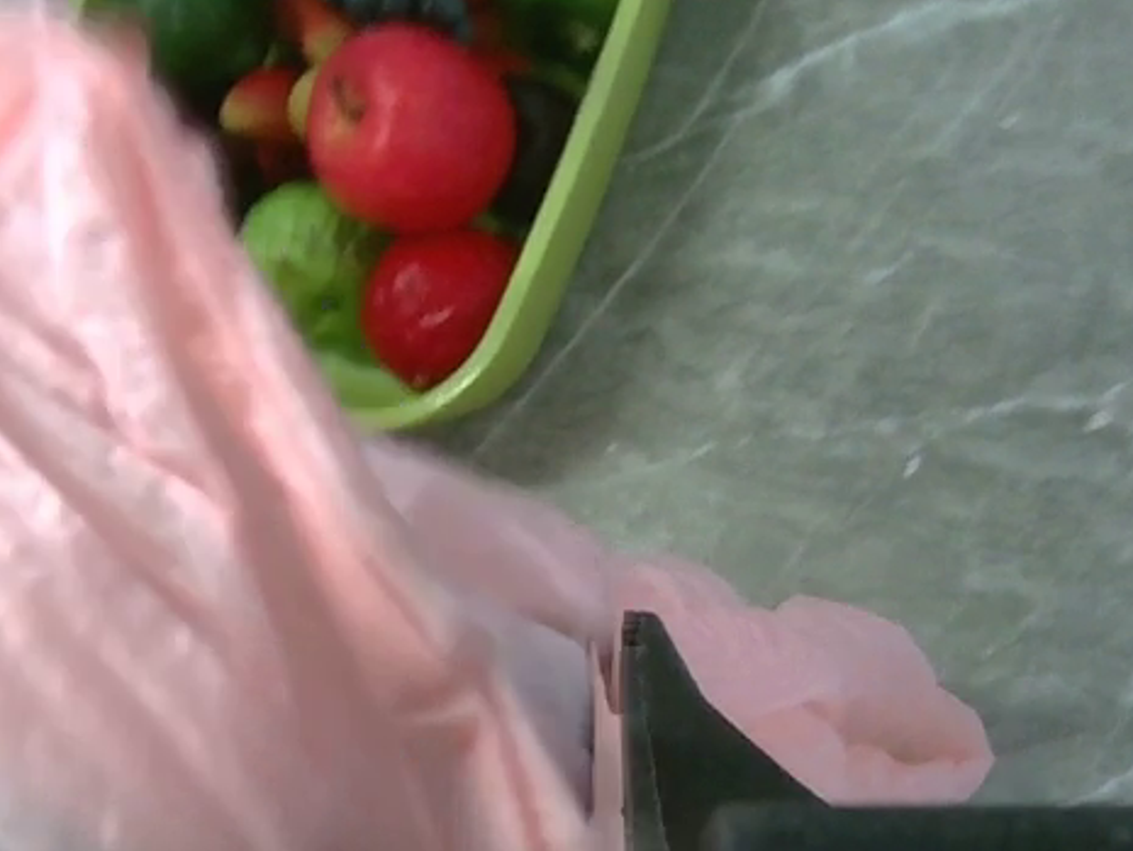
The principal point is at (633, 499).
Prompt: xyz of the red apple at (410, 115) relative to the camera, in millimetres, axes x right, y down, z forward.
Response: [-82, -141, 389]

